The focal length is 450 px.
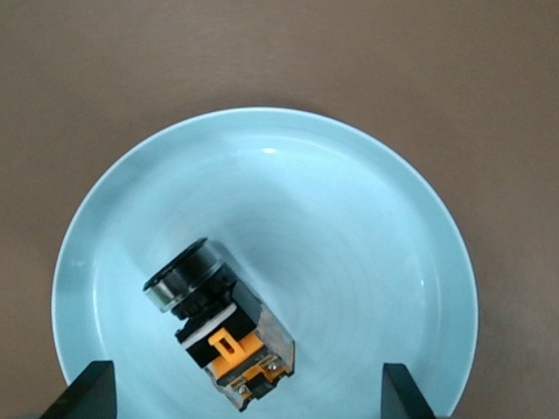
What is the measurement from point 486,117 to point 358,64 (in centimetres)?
6.1

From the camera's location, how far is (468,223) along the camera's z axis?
0.208 m

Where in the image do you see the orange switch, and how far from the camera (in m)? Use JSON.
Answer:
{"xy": [223, 334], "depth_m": 0.183}

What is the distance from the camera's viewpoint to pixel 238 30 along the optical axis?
199 millimetres

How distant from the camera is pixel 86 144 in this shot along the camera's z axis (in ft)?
0.682

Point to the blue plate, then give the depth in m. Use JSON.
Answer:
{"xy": [431, 224], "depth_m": 0.195}

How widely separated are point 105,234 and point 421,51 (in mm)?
163

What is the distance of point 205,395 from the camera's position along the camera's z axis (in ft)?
0.720

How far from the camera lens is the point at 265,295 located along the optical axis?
0.212 m

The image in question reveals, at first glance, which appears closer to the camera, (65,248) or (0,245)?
(65,248)

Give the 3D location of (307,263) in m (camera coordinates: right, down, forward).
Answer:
(0.013, 0.025, 0.209)

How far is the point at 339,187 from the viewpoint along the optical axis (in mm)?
202

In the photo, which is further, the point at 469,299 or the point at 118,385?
the point at 118,385

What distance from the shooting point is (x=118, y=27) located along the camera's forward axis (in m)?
0.201

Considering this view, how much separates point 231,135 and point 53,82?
0.284 feet

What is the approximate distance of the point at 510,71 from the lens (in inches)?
7.81

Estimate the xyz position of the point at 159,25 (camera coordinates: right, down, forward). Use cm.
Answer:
(-5.3, -8.2, 20.0)

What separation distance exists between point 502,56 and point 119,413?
240 mm
